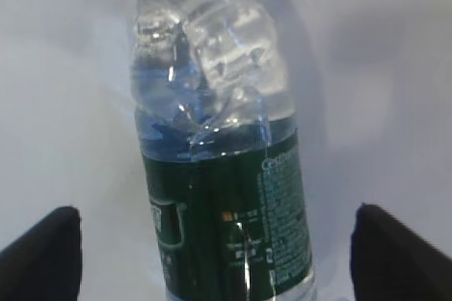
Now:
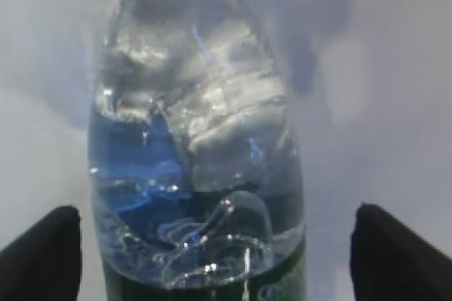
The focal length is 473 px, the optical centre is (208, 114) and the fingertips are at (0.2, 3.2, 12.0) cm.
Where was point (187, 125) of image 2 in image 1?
[201, 38]
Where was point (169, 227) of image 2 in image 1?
[192, 114]
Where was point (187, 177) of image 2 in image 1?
[203, 76]
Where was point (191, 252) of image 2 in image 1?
[209, 132]
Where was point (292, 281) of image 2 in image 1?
[287, 161]
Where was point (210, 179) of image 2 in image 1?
[220, 76]
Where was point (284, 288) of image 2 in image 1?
[282, 164]
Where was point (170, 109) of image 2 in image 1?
[188, 27]
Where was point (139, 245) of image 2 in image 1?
[171, 130]
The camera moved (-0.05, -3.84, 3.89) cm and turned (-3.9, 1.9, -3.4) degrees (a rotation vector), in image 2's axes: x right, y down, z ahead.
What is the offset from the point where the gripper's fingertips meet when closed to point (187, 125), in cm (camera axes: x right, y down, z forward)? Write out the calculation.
In image 1: (201, 38)
Lens distortion: small
Corrected for the turn = (201, 38) rotated by (3.9, -1.9, 3.4) degrees = (191, 4)
Shift in y = 4 - 125 = -121 px
Pixels from centre = 4 - 114 = -110 px
Depth = (focal length * move down - pixels from centre * move ahead) / shift = (473 * (-3.84) - (-110) * 3.89) / (-121) = (-1816.32 - (-427.9)) / (-121) = -1388.42 / (-121) = 11.5 cm
Right of the camera = (x - centre x) * depth / focal length = (187 - 208) * 11.5 / 473 = -0.5 cm
Down from the camera = (y - centre y) * depth / focal length = (125 - 114) * 11.5 / 473 = 0.3 cm
Offset = (right, down, depth) - fingertips = (-0.5, 0.3, 11.5) - (0.2, 3.2, 12.0) = (-0.7, -2.9, -0.5) cm
Between the fingers? no
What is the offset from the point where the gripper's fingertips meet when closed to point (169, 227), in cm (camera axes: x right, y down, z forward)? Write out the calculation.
In image 1: (192, 114)
Lens distortion: small
Corrected for the turn = (192, 114) rotated by (3.9, -1.9, 3.4) degrees = (177, 80)
Shift in y = 80 - 227 = -147 px
Pixels from centre = 80 - 114 = -34 px
Depth = (focal length * move down - pixels from centre * move ahead) / shift = (473 * (-3.84) - (-34) * 3.89) / (-147) = (-1816.32 - (-132.26)) / (-147) = -1684.06 / (-147) = 11.5 cm
Right of the camera = (x - centre x) * depth / focal length = (169 - 208) * 11.5 / 473 = -0.9 cm
Down from the camera = (y - centre y) * depth / focal length = (227 - 114) * 11.5 / 473 = 2.7 cm
Offset = (right, down, depth) - fingertips = (-0.9, 2.7, 11.5) - (0.2, 3.2, 12.0) = (-1.1, -0.5, -0.5) cm
Between the fingers? yes
